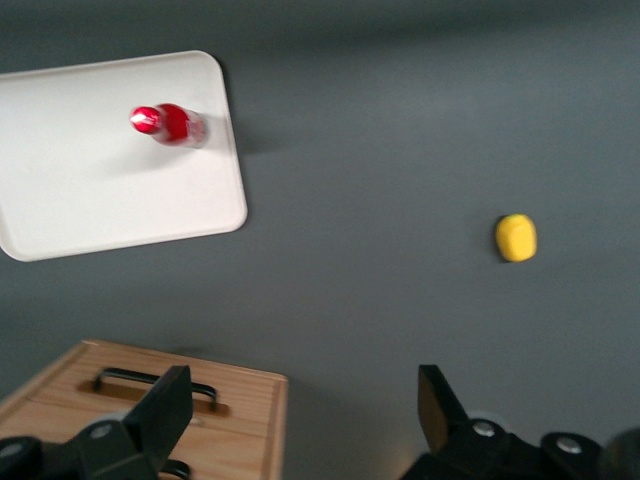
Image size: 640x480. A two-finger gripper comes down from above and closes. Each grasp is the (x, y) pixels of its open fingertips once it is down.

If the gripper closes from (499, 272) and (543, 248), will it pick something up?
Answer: No

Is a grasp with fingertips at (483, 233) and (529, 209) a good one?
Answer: Yes

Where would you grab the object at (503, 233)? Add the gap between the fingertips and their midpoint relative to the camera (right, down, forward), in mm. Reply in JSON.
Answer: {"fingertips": [[488, 245], [531, 219]], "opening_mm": 84, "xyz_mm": [309, -13, 641]}

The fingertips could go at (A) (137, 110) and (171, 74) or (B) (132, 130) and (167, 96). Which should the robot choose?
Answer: B

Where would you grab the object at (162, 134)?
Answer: [[136, 93], [181, 147]]

